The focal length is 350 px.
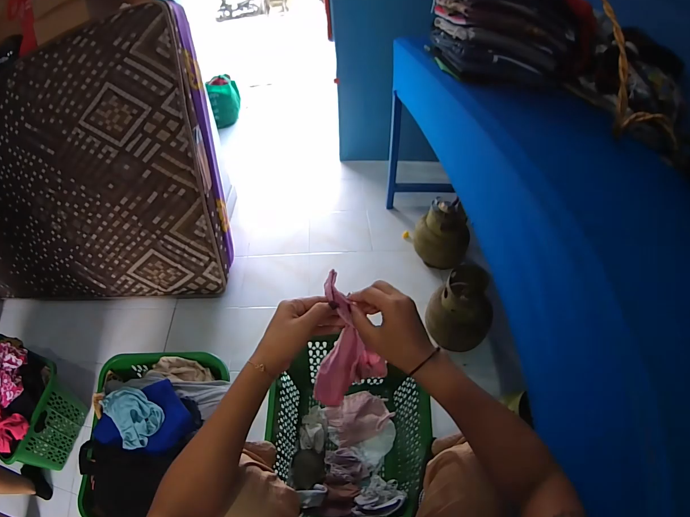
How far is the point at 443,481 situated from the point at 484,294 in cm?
87.9

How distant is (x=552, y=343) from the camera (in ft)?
1.411

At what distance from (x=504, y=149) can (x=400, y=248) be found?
1.041 m

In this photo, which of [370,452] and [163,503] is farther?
[370,452]

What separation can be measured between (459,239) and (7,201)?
2025mm

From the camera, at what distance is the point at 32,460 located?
2.187 feet

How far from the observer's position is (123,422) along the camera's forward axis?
0.685 metres

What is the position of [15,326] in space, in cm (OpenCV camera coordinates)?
(-179.3, 35.2, 125.8)

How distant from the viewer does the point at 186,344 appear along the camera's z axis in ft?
4.101

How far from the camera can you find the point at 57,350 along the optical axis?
118.8 cm

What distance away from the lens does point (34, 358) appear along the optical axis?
2.699 ft

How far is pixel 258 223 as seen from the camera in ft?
5.729

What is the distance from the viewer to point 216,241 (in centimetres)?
124.9

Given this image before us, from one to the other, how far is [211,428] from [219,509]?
96 mm

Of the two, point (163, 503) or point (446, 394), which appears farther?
point (446, 394)

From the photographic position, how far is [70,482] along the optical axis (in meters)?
0.797

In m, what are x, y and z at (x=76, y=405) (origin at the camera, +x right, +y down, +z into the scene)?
(-1.032, 0.572, 0.976)

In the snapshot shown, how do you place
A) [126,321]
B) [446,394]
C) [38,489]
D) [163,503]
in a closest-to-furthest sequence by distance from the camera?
1. [163,503]
2. [446,394]
3. [38,489]
4. [126,321]

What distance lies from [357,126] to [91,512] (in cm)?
197.6

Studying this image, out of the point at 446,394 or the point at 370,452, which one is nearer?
the point at 446,394

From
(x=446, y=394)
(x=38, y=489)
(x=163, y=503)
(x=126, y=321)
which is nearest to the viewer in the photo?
(x=163, y=503)

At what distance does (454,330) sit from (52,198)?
162.2cm

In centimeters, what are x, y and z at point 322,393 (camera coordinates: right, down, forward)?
(-3.8, 25.2, 62.1)
